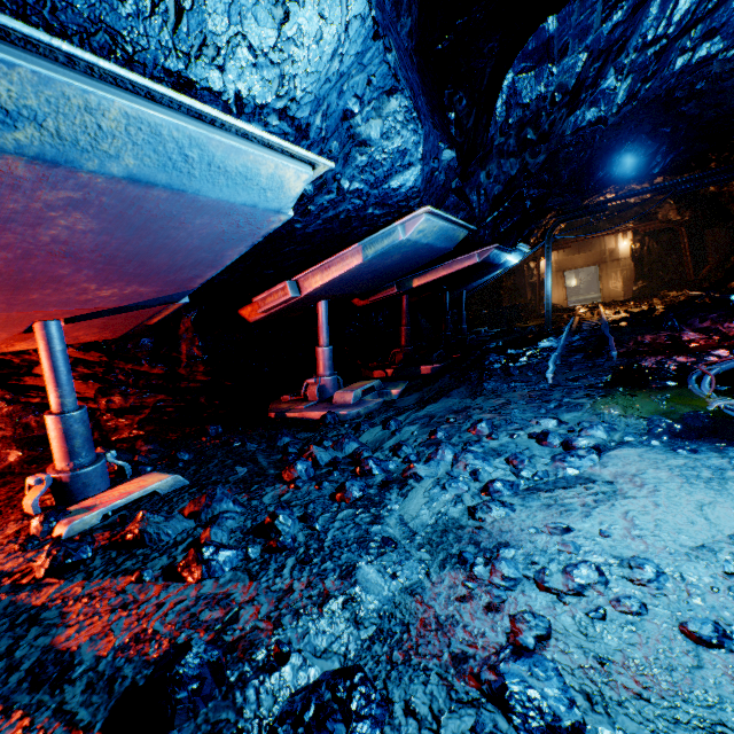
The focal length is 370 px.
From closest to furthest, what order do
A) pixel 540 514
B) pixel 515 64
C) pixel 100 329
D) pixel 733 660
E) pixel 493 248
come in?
pixel 733 660
pixel 540 514
pixel 100 329
pixel 515 64
pixel 493 248

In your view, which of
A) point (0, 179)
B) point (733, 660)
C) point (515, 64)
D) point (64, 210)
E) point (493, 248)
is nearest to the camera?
point (733, 660)

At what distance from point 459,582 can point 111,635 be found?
1.49m

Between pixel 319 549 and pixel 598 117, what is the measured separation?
554cm

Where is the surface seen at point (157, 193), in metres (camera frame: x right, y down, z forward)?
(-0.98, -0.81, 1.72)

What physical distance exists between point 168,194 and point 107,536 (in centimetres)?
207

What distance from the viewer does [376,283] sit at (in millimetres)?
5613

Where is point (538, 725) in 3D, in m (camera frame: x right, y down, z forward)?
(0.47, 0.99, 1.02)

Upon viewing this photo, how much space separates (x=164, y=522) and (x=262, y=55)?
98.5 inches

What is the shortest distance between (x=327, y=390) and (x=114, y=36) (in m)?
4.67

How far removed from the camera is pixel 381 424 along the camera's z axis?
4246 millimetres

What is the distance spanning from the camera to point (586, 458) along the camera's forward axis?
271 centimetres

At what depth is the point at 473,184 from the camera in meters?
5.35

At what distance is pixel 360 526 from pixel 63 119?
2.23m

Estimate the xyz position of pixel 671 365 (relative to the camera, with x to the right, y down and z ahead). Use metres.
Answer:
(4.33, -0.02, 5.21)

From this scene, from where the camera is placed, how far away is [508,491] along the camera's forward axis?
2469 mm

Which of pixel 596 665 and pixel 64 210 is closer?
pixel 596 665

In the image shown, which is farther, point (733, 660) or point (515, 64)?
point (515, 64)

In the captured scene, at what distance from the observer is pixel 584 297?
3650 cm

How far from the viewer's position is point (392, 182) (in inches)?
134

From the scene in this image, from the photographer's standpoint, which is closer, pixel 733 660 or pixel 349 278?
pixel 733 660

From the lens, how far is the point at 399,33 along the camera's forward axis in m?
3.29

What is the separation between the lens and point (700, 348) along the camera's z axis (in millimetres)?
6004
